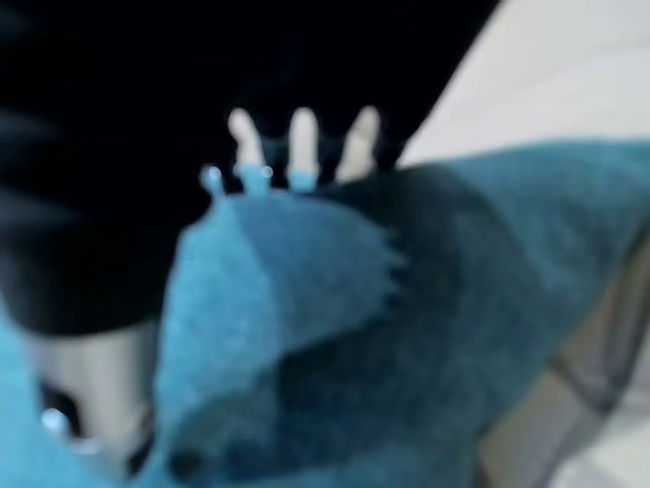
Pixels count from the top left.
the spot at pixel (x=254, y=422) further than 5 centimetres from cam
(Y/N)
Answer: Y.
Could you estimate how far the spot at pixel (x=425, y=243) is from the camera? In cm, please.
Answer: 9.7 centimetres.
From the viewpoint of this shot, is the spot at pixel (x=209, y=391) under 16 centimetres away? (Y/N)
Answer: Y.
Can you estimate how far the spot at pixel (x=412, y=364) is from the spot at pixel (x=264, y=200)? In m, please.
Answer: 0.062 metres.
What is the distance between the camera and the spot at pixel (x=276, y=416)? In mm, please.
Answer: 84 millimetres.
